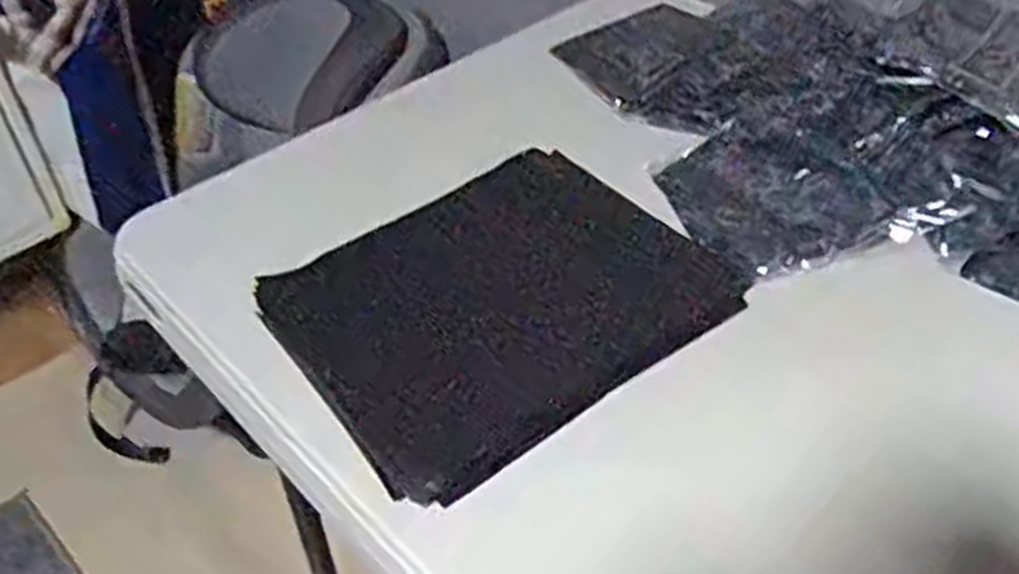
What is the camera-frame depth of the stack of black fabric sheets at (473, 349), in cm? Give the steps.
Edge pixels: (378, 477), (714, 254)
Physical span across the view ≈ 26.7 cm
Span in the image = √((714 - 378)² + (477 - 254)²) = 403 px
Focal length ≈ 920 px
Depth = focal length × physical span / span in the image = 920 × 26.7 / 403 = 61.0 cm
